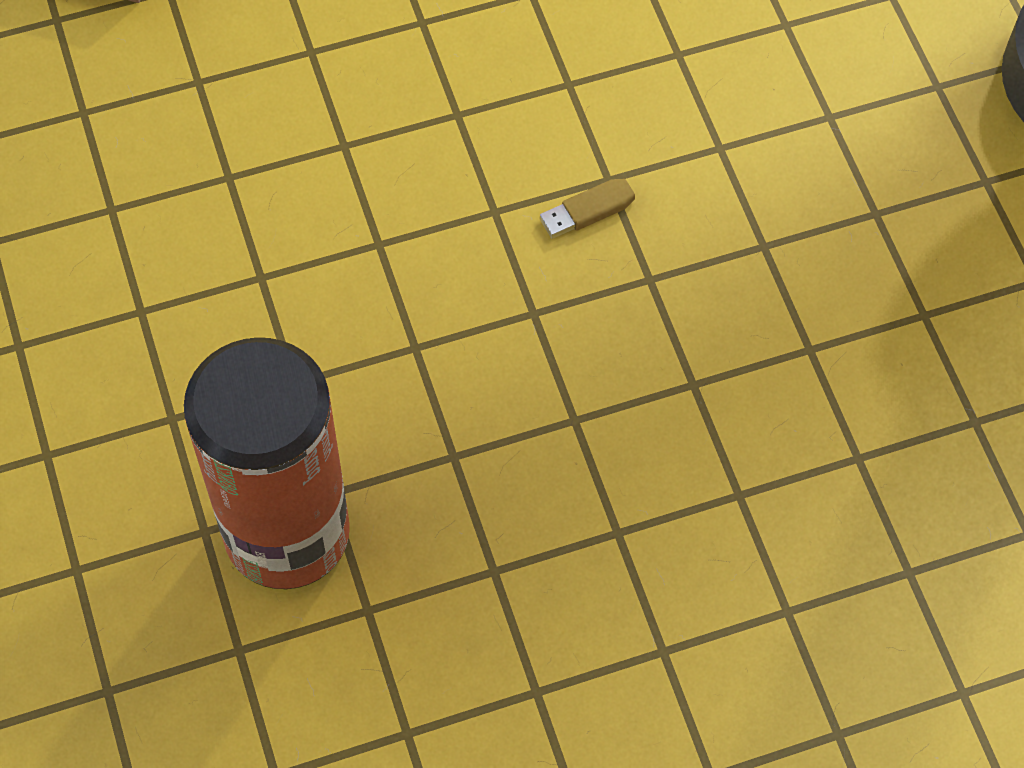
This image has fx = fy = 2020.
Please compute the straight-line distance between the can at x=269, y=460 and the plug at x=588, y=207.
Best guess: 25.0 centimeters.

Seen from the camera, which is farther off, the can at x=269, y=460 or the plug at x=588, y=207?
the plug

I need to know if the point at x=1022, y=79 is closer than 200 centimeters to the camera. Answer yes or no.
yes

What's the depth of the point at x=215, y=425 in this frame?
Maybe 72.9 centimeters.

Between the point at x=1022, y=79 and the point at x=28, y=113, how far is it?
Straight line: 46.0 centimeters.

